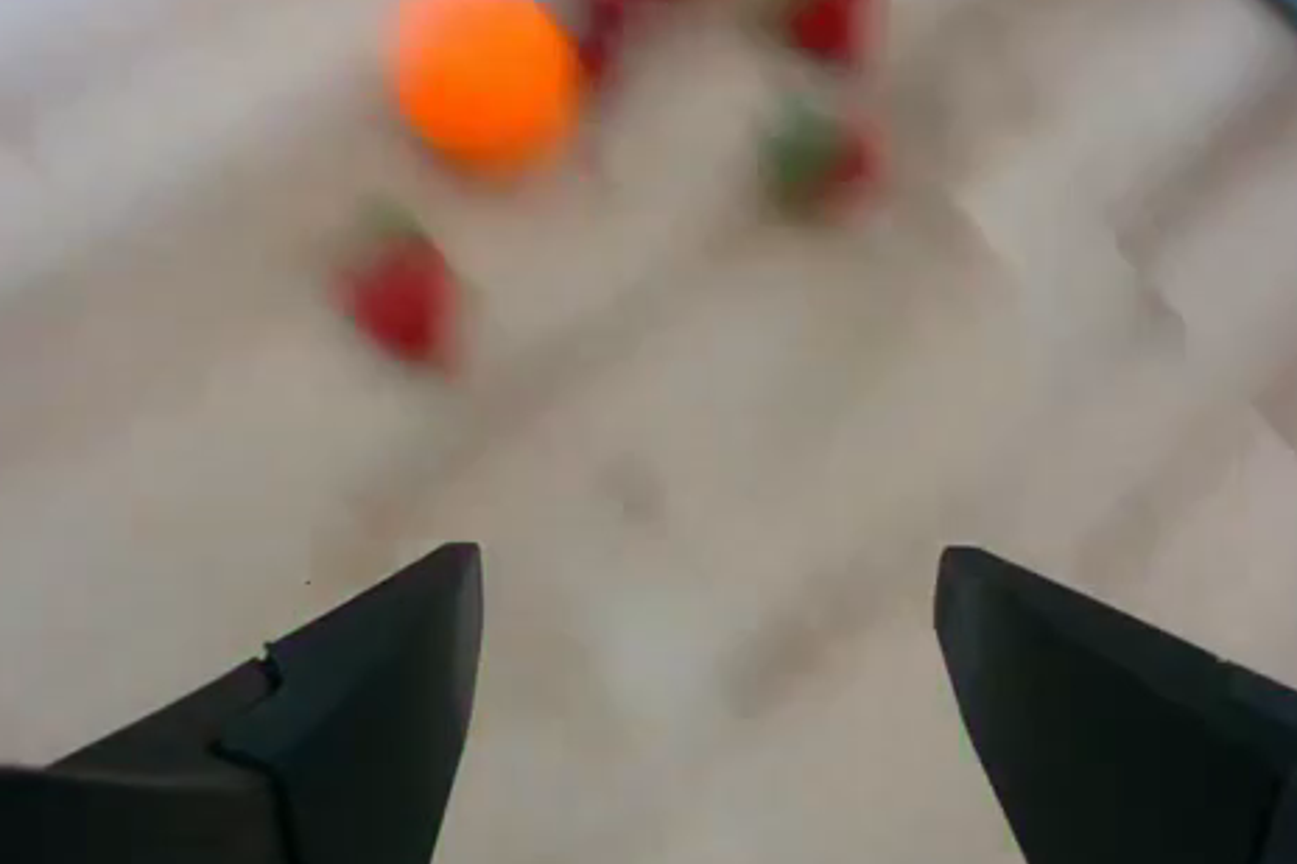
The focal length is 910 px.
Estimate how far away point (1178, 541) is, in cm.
30.8
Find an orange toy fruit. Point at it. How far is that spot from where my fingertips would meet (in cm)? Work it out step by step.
Where the fingertips would meet: pixel (715, 584), depth: about 11.0 cm
Orange toy fruit: pixel (484, 62), depth: about 24.6 cm
Forward = object depth - fingertip depth = 24.6 - 11.0 = 13.6 cm
Right of the fingertips: about -5.0 cm
Down from the fingertips: about -11.8 cm
Straight-line distance = sqrt(forward^2 + right^2 + down^2) = sqrt(13.6^2 + (-5.0)^2 + (-11.8)^2) = 18.7 cm
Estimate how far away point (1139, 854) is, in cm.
7.1
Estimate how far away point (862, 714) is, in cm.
27.1
